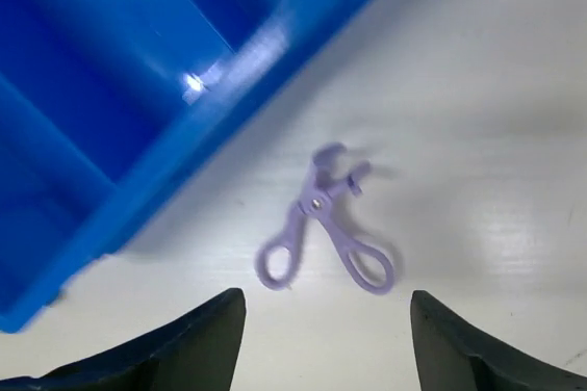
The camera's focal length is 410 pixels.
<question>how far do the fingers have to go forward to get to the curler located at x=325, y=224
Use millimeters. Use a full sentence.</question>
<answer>The approach-axis offset between the TCP and the curler located at x=325, y=224 is 79 mm.</answer>
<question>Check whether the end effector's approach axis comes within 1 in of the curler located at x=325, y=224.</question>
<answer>nope</answer>
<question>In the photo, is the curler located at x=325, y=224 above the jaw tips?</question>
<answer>Yep.</answer>
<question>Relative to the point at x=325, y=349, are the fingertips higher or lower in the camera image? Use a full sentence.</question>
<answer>The fingertips are higher in the camera image.</answer>
